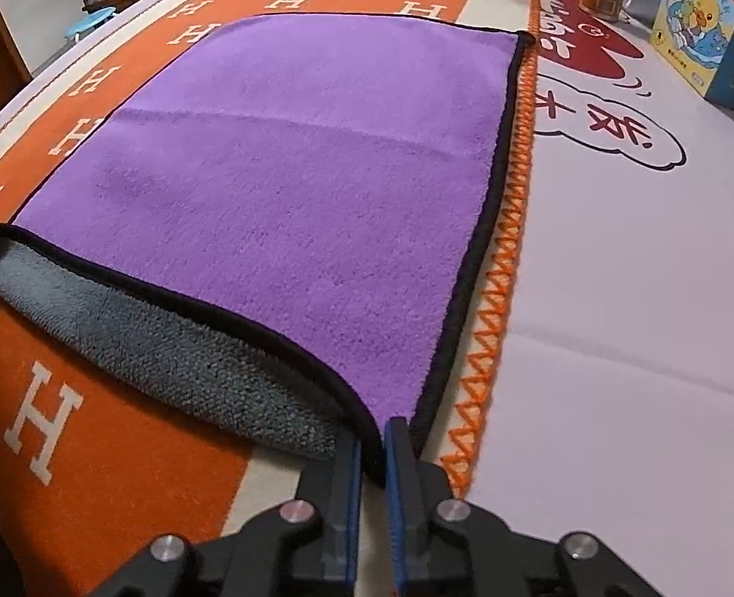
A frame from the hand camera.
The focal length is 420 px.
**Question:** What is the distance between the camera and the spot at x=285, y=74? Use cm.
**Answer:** 26

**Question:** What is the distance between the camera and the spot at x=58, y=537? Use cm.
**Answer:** 12

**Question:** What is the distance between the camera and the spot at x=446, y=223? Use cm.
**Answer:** 18

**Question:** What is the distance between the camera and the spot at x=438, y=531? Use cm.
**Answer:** 7

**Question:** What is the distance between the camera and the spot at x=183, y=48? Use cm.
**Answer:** 33

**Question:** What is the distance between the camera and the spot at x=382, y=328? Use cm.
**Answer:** 16

